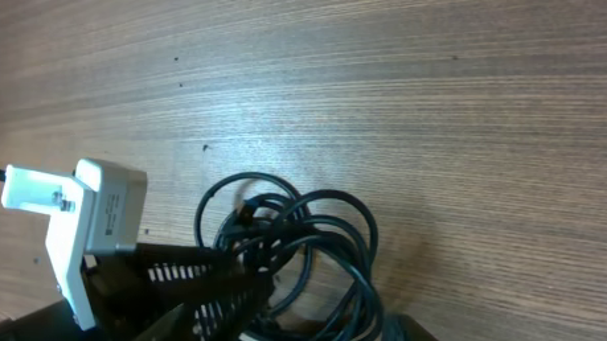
From the viewpoint of this photo, the spot at (220, 35) is 405 millimetres away.
The distance from the camera to the spot at (163, 179) minus the distance to the spot at (468, 279) comes out to 135 millimetres.
Looking at the spot at (549, 324) and the spot at (373, 120), the one further back is the spot at (373, 120).
A straight line from the spot at (298, 287) to the spot at (163, 179) would be 179 millimetres long.
From the viewpoint of this photo, the spot at (573, 49) is 270 millimetres away.
From the viewpoint of this photo, the spot at (298, 287) is 332 millimetres away.
The real-world distance between the spot at (573, 49) and the spot at (373, 120) is approximately 133 millimetres.
